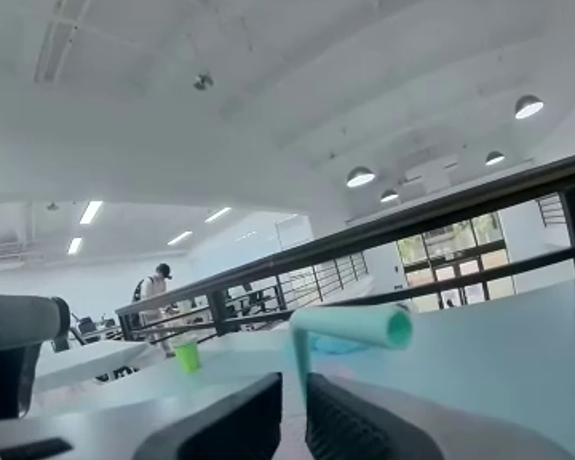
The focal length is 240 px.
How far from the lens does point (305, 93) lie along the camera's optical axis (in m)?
3.961

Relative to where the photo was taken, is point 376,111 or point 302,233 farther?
point 302,233

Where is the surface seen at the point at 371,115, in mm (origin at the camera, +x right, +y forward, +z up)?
(1729, 4764, 2409)

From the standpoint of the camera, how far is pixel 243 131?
438.5 centimetres

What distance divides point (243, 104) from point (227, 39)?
4.252ft

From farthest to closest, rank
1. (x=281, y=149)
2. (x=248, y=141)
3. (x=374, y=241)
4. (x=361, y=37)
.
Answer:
1. (x=281, y=149)
2. (x=248, y=141)
3. (x=361, y=37)
4. (x=374, y=241)

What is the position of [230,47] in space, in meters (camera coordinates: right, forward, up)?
(-0.709, 2.721, 2.339)

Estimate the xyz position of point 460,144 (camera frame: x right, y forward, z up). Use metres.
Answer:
(4.502, 5.502, 2.340)

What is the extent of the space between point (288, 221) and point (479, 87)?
209.69 inches

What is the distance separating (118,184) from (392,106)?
4.936 meters

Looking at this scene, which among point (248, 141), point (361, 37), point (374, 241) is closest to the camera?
point (374, 241)

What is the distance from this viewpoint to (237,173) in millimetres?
4032

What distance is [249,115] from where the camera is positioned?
417.4cm

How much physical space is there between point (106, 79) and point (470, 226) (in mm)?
9464

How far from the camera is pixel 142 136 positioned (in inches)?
107.45

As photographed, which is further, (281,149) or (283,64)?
(281,149)

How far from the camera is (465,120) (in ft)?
16.100

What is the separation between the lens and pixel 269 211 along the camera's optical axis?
4.686 meters

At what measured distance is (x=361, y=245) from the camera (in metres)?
0.748

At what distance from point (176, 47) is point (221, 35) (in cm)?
54.4

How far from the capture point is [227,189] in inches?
148.91

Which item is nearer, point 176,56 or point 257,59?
point 176,56

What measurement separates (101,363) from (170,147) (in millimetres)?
2758
